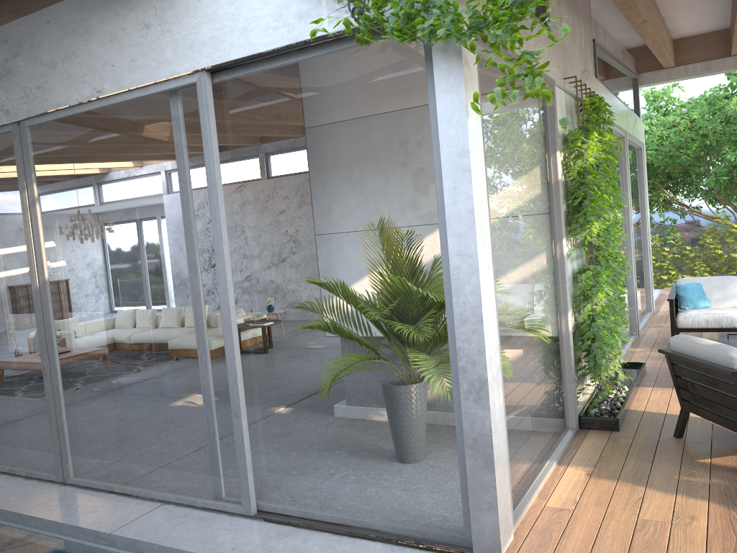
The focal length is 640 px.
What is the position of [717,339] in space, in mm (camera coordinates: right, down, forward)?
(4209, 760, 7704)

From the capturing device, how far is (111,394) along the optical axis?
4496 millimetres

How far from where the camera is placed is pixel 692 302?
298 inches

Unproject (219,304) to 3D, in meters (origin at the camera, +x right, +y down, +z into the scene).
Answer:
(-0.92, 0.17, 3.92)

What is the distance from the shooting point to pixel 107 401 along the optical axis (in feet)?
14.8

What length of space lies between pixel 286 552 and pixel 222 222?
75.5 inches

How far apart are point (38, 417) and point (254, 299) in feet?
7.68

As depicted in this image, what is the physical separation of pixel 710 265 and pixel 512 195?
10.5m

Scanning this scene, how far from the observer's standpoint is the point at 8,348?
198 inches

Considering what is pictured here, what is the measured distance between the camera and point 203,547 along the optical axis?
3.62 meters

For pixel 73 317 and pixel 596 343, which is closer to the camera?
pixel 73 317

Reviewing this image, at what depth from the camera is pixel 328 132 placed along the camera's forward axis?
351 cm

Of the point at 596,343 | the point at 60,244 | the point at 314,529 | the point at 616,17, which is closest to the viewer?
the point at 314,529

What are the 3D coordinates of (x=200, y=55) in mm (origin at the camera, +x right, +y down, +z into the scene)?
(-992, -1306, 3767)

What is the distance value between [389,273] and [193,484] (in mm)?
2025

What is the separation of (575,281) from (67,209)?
390cm

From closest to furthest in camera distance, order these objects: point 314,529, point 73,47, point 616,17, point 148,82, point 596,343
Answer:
point 314,529 < point 148,82 < point 73,47 < point 596,343 < point 616,17

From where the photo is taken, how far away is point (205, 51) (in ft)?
12.3

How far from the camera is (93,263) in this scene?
175 inches

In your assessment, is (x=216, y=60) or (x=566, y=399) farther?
(x=566, y=399)

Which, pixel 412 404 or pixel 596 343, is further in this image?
pixel 596 343

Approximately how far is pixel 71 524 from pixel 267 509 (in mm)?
1287

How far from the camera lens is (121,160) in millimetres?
4206
